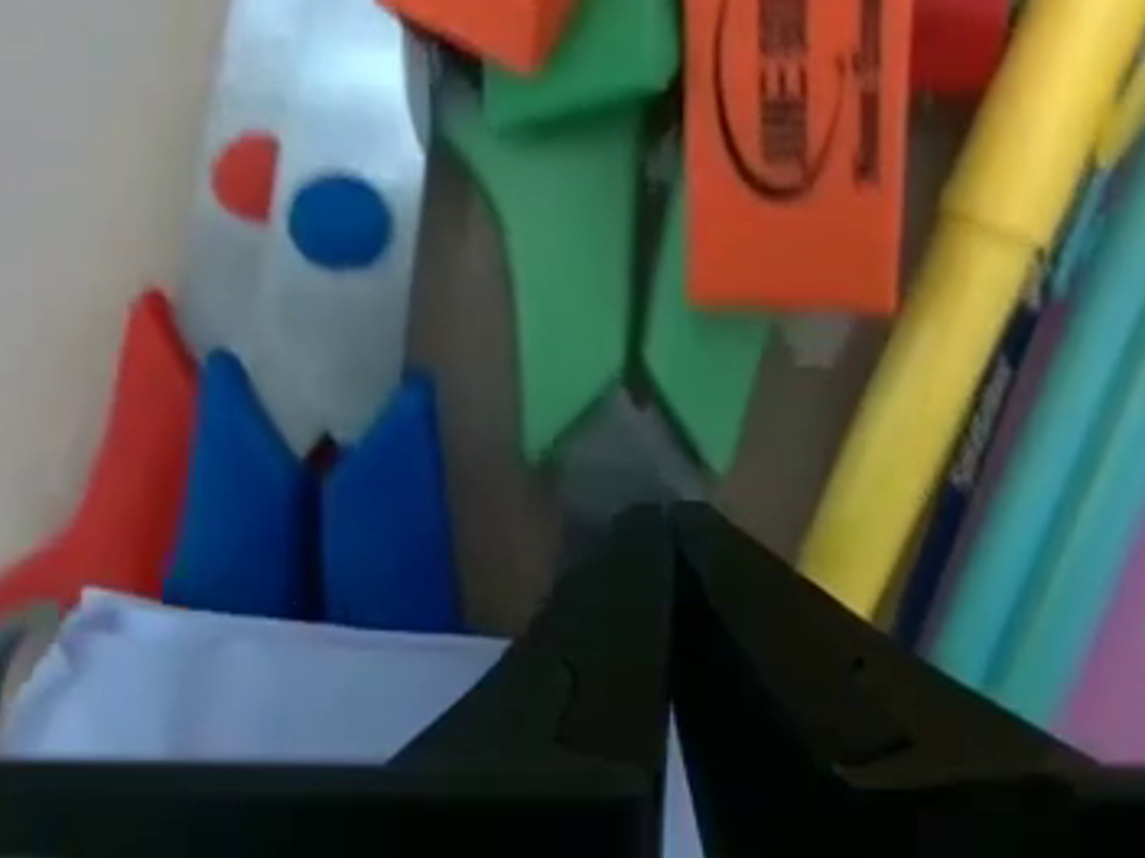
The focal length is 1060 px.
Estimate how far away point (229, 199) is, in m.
0.110
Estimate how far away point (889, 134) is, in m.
0.090
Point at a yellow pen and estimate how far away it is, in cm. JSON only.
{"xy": [866, 492], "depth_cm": 10.8}
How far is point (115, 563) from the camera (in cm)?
11.0
